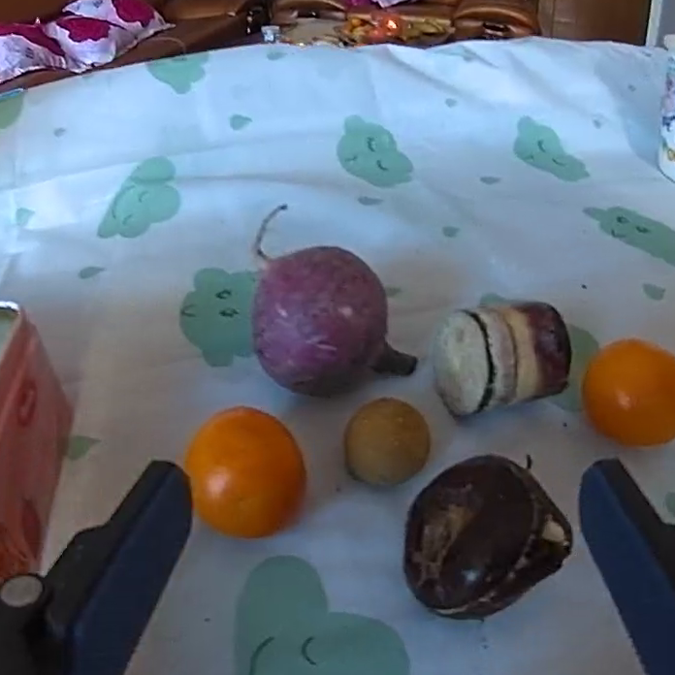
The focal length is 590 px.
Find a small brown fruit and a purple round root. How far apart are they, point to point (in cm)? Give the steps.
Small brown fruit: pixel (386, 441), depth: about 16.8 cm
Purple round root: pixel (320, 319), depth: about 18.2 cm
Offset across the image: about 4.0 cm
Depth offset = 18.2 - 16.8 = 1.4 cm
Distance = sqrt(offset across the image^2 + depth offset^2) = sqrt(4.0^2 + 1.4^2) = 4.2 cm
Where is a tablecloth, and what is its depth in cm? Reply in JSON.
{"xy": [498, 172], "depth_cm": 36.5}
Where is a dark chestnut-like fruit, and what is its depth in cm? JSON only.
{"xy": [486, 534], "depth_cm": 13.0}
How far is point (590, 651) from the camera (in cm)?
13.2
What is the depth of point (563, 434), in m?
0.195
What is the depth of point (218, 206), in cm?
31.6
